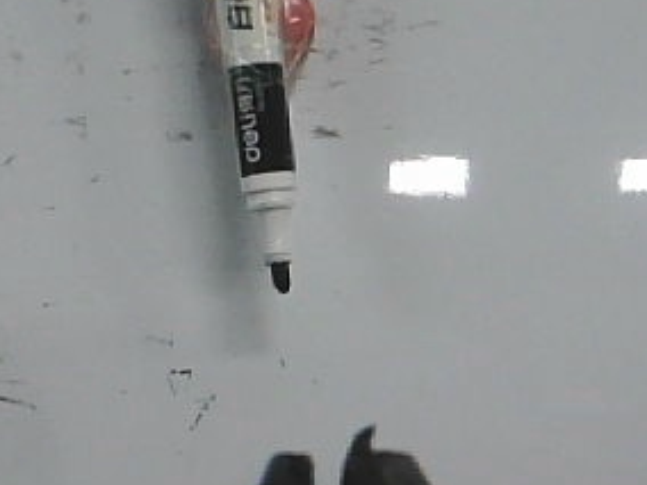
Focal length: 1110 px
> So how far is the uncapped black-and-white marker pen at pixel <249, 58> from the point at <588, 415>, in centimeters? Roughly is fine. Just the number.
13
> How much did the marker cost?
The photo doesn't show what the marker cost, so I can't tell.
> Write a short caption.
A marker with its black tip exposed is held above a smudged, glossy white surface.
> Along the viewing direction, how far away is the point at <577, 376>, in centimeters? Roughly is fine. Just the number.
31
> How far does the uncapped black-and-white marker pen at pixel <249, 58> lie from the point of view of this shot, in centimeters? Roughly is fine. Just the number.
28
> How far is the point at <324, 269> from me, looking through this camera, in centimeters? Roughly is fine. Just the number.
31
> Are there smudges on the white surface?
Yes, several dark ones.
